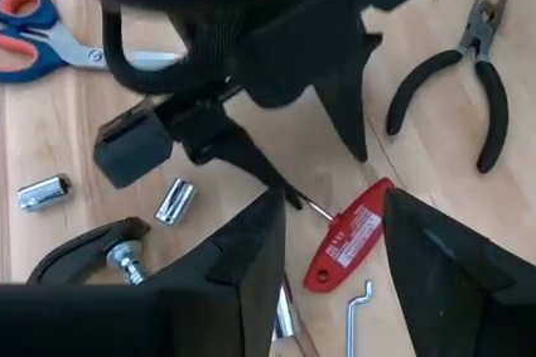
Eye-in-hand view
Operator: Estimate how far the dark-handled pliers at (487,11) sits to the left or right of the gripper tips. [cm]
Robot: Roughly 12.9 cm right for the dark-handled pliers at (487,11).
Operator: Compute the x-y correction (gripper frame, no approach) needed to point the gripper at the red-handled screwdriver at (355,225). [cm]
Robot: To line the gripper up with the red-handled screwdriver at (355,225) in its own frame, it should move 2.2 cm right and 7.4 cm down.
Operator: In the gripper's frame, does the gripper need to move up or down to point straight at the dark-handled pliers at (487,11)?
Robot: In the gripper's frame, the vertical direction toward the dark-handled pliers at (487,11) is up.
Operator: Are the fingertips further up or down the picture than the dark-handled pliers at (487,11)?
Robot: In the picture, the fingertips appear further down.
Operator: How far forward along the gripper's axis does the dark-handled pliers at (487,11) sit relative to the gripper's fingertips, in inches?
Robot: Roughly 8.5 in ahead of the tips.
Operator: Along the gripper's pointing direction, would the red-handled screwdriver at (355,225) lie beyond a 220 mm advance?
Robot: no
